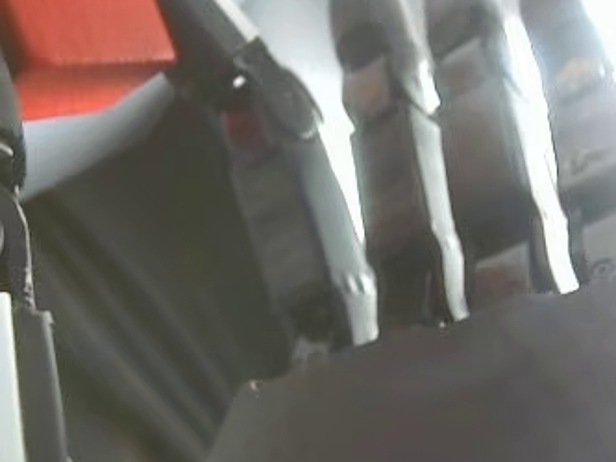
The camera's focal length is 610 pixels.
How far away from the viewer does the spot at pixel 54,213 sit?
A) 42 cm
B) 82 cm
B
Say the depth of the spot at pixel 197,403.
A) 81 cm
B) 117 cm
A
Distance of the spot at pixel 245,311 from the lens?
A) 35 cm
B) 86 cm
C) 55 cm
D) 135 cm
B
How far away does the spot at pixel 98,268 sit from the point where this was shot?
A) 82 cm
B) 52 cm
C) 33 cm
A
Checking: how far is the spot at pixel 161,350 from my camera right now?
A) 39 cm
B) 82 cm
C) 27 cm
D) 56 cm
B
